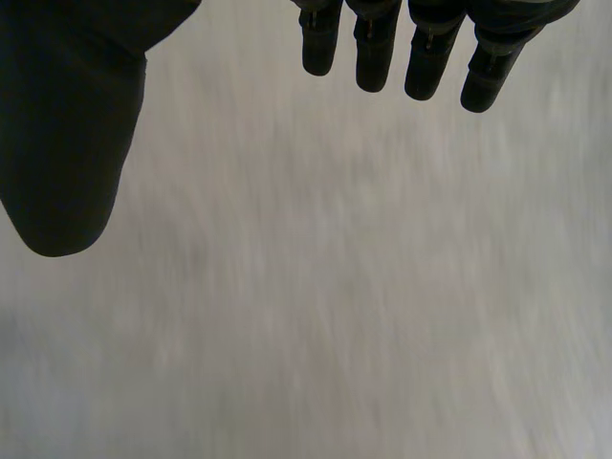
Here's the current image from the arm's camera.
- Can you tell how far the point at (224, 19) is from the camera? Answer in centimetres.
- Looks like 51.5 centimetres.
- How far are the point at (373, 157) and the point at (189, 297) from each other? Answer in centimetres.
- Just about 37.2 centimetres.
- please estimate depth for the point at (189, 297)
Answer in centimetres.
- About 58.7 centimetres.
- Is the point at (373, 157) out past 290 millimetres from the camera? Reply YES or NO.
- YES
